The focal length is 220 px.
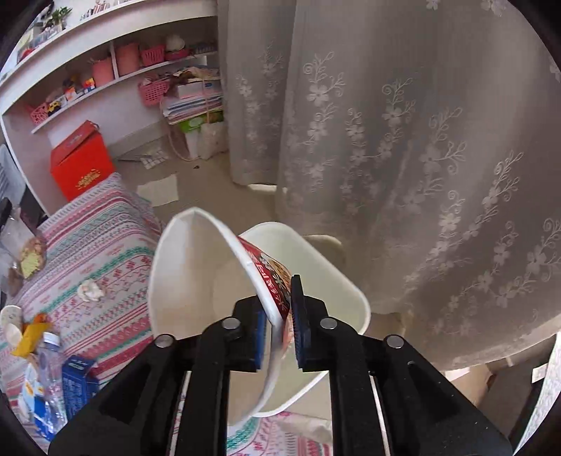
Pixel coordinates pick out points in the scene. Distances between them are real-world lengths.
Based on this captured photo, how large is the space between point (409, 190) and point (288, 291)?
0.864 feet

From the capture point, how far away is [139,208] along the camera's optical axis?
1.458 ft

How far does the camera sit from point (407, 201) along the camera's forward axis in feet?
0.92

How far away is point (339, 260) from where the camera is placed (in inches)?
23.75

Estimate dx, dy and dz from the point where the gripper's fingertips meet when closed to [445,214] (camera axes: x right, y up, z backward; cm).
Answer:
(21.8, 5.5, -9.7)

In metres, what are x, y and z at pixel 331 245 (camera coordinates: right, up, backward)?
(0.152, -0.050, -0.633)

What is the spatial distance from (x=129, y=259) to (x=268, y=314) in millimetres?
308

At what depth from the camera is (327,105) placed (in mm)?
332

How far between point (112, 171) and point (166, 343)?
939 mm

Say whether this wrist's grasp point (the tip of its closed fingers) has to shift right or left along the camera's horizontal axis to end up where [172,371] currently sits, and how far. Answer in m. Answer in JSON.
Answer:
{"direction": "left", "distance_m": 0.037}

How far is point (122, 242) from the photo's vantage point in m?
0.30

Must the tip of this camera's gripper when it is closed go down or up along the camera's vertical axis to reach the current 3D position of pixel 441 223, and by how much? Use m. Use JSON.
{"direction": "up", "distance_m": 0.044}

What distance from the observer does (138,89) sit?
74.7 centimetres

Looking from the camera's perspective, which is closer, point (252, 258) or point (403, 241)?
point (252, 258)

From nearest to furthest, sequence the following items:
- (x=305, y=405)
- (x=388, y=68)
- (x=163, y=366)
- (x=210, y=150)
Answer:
(x=163, y=366)
(x=388, y=68)
(x=305, y=405)
(x=210, y=150)

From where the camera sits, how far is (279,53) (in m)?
0.40

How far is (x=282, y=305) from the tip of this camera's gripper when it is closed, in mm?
38

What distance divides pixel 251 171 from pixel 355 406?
2.334ft

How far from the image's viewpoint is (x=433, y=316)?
0.35 m

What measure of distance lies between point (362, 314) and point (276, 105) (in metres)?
0.53

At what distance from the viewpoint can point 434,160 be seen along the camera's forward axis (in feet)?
0.69

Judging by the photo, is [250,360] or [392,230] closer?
[250,360]

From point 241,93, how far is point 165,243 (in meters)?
0.53

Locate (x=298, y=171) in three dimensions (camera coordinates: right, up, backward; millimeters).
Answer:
(39, 124, -458)

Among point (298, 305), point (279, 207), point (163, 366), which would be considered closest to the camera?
point (163, 366)

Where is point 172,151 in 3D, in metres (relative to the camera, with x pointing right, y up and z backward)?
(-0.536, 0.382, -0.924)

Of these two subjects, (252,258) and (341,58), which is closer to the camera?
(252,258)
